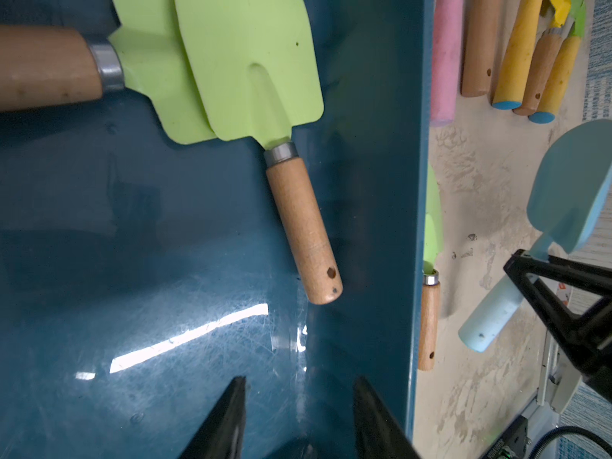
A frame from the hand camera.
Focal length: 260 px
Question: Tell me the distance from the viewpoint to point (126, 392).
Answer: Looks like 0.130 m.

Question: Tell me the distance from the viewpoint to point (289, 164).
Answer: Looks like 0.138 m.

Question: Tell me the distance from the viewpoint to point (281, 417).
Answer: Looks like 0.182 m.

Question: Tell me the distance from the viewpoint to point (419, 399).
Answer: Looks like 0.284 m.

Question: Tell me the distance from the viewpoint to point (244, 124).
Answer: Looks like 0.130 m.

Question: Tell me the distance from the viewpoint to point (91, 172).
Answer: Looks like 0.108 m.

